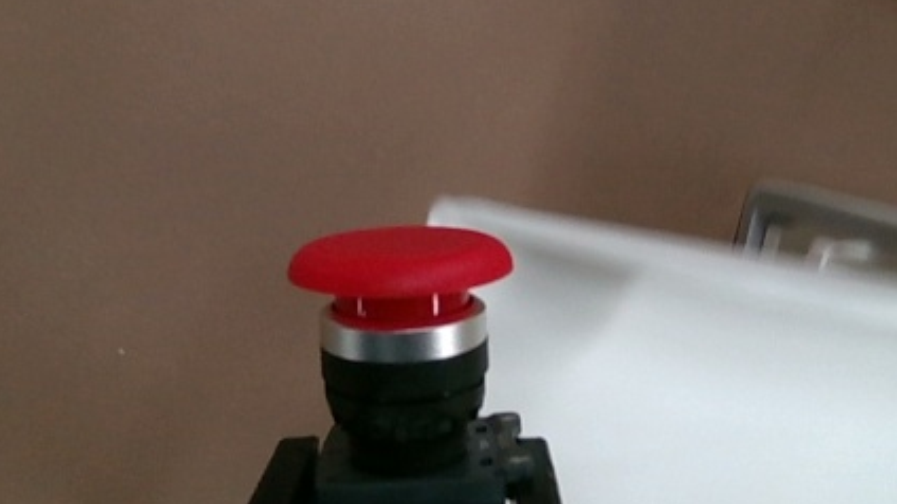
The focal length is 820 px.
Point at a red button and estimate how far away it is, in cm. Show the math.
Position in the image: (400, 263)
Opposite edges: (288, 276), (502, 276)
Size in the image = 502 - 288 = 214 px
Physical size ≈ 3.7 cm
Depth = focal length · physical size / size in the image = 820 · 3.7 / 214 = 14.2 cm
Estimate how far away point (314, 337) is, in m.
0.379
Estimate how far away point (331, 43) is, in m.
0.360
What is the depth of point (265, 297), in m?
0.374
